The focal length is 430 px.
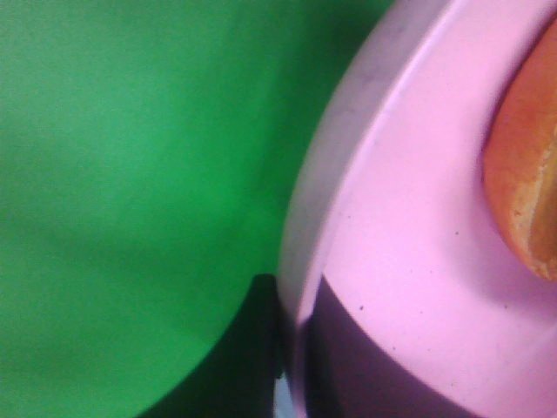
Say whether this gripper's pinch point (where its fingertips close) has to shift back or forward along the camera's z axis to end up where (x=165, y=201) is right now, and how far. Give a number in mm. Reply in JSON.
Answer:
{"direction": "forward", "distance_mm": 74}

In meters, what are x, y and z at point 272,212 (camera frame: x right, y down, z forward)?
(-0.003, 0.010, 0.231)

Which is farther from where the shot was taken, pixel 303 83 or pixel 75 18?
pixel 303 83

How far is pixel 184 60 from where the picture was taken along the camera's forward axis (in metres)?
0.178

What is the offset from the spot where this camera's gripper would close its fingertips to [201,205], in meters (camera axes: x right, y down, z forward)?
(-0.037, -0.025, 0.085)

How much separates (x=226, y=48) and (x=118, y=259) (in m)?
0.103

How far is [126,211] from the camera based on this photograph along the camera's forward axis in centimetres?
18.7

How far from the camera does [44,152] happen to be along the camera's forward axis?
16.2 centimetres

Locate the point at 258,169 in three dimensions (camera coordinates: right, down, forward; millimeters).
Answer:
(-10, -12, 216)

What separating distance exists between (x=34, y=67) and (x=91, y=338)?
0.120 metres

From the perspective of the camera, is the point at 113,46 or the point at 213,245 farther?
the point at 213,245

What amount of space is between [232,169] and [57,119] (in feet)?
0.252

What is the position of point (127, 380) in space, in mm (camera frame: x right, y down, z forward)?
(-76, 94, 221)

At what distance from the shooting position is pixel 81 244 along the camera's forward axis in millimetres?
181

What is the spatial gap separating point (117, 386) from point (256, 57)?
6.80 inches

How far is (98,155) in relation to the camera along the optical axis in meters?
0.173

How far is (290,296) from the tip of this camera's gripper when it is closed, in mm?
25

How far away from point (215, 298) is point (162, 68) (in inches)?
4.70

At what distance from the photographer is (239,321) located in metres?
0.088

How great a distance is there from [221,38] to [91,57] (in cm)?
5.2

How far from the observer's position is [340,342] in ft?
0.272

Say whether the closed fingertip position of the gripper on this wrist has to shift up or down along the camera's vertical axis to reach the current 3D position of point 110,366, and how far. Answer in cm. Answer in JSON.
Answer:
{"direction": "down", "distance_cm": 5.2}

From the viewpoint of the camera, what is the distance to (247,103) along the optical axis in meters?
0.199

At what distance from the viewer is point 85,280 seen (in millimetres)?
188

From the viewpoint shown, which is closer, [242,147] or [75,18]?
[75,18]
